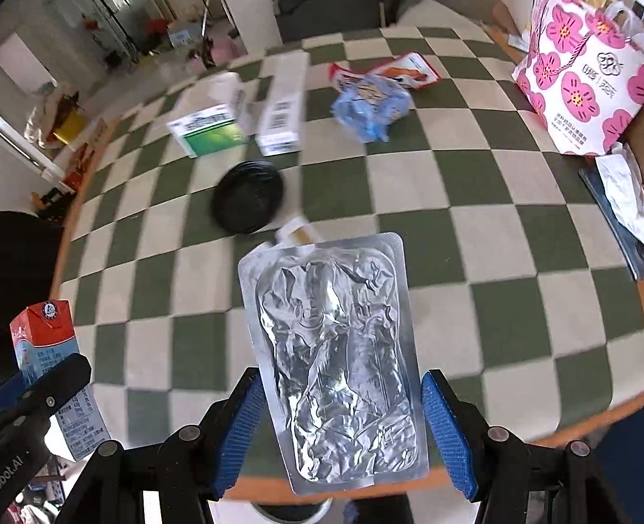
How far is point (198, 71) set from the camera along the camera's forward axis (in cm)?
112.3

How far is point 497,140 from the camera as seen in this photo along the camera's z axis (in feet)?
1.075

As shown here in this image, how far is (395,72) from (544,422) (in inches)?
19.39

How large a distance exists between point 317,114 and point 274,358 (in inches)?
14.88

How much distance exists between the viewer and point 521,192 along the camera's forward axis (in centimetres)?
29.2

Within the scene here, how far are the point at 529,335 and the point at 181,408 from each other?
1.206 feet

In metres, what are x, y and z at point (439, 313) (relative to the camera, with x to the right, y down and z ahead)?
(0.109, 0.046, 0.258)

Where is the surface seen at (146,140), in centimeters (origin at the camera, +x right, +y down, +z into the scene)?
(-34.3, -24.6, 47.8)

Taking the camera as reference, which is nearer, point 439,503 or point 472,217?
point 472,217

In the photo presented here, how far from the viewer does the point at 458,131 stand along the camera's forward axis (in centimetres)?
34.2

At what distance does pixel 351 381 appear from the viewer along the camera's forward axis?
10.7 centimetres

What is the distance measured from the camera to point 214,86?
0.353 meters

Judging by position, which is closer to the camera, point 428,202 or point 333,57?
point 428,202

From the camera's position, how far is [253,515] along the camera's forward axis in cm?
77.4

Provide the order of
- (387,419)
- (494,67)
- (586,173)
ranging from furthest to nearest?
(494,67) → (586,173) → (387,419)

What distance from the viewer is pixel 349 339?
4.33 inches

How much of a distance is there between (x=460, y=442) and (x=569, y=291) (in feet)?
0.934

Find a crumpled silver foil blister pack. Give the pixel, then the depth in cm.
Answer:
[336,356], 10.9 cm
